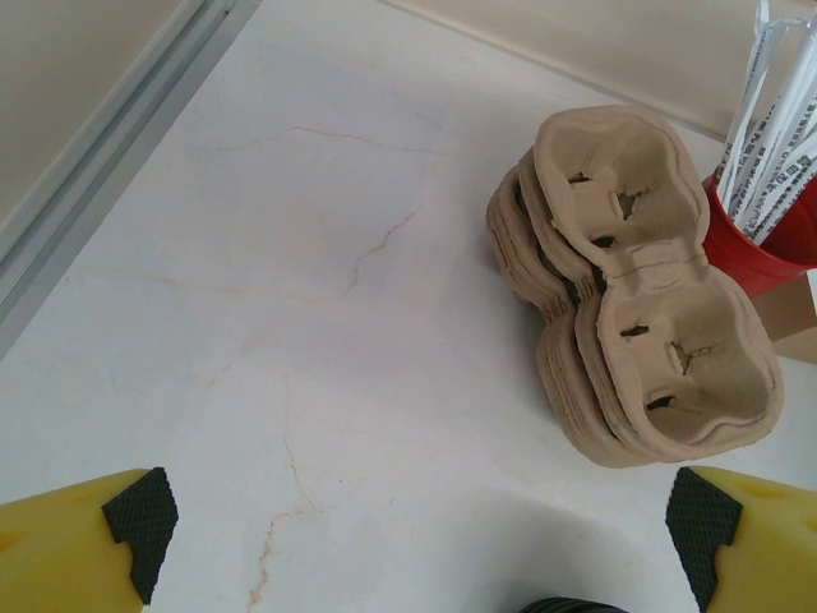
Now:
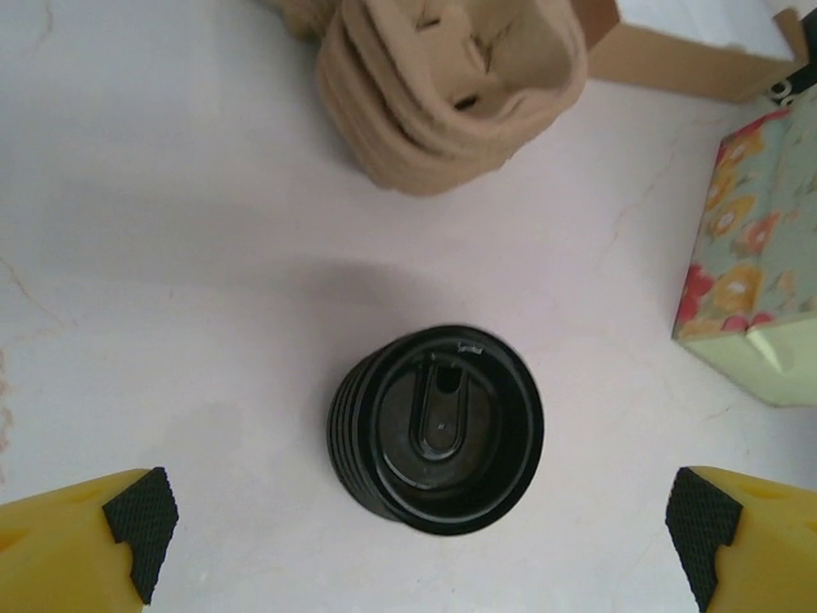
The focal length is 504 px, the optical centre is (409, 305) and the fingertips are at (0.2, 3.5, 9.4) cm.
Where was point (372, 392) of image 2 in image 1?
out of view
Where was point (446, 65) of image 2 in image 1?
[648, 366]
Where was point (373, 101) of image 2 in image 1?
[588, 399]
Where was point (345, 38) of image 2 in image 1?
[573, 345]
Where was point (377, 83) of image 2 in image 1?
[595, 390]
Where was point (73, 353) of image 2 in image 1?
[316, 535]
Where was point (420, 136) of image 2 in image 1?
[624, 440]
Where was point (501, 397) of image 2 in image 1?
out of view
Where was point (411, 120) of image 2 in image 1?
[619, 427]
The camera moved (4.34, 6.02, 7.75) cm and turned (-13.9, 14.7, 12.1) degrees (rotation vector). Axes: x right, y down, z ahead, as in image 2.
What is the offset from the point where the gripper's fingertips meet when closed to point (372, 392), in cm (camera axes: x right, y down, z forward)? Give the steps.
Same point in image 1: out of view, so can't triangulate
Depth ≈ 21.5 cm
Right of the camera = (x − centre x) × depth / focal length = (372 − 409) × 21.5 / 504 = -1.6 cm
Down from the camera = (y − centre y) × depth / focal length = (392 − 305) × 21.5 / 504 = 3.7 cm
From the fingertips = (right, down, depth) − fingertips = (-1.6, 3.7, 21.5) − (0.2, 3.5, 9.4) = (-1.8, 0.2, 12.1) cm
Is that point where the fingertips would close? no
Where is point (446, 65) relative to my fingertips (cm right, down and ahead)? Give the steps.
Same point in image 1: (648, 366)
Lens distortion: small
Corrected for the turn = (648, 366) rotated by (13.9, -14.7, -12.1) degrees = (500, 208)
Disparity in y = 208 − 65 = 143 px
Pixels from centre = 208 − 305 = -97 px
Depth = (focal length × move down − pixels from centre × move ahead) / disparity = (504 × 6.02 − (-97) × 7.75) / 143 = (3034.08 − (-751.75)) / 143 = 3785.83 / 143 = 26.5 cm
Right of the camera = (x − centre x) × depth / focal length = (446 − 409) × 26.5 / 504 = 1.9 cm
Down from the camera = (y − centre y) × depth / focal length = (65 − 305) × 26.5 / 504 = -12.6 cm
From the fingertips = (right, down, depth) − fingertips = (1.9, -12.6, 26.5) − (0.2, 3.5, 9.4) = (1.7, -16.1, 17.1) cm
Is that point where the fingertips would close? no
